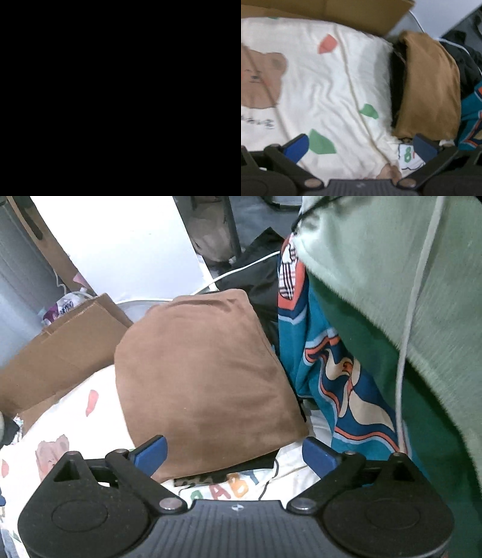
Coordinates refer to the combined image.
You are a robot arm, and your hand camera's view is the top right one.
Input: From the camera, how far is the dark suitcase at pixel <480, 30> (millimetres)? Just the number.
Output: 583
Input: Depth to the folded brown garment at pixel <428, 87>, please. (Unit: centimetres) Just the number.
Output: 39.2
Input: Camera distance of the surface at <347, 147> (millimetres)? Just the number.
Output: 336
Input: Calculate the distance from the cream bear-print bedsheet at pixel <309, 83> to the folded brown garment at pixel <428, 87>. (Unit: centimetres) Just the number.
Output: 29.2
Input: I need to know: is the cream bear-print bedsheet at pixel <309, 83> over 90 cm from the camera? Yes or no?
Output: no
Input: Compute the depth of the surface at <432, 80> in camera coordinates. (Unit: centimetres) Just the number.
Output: 40.9
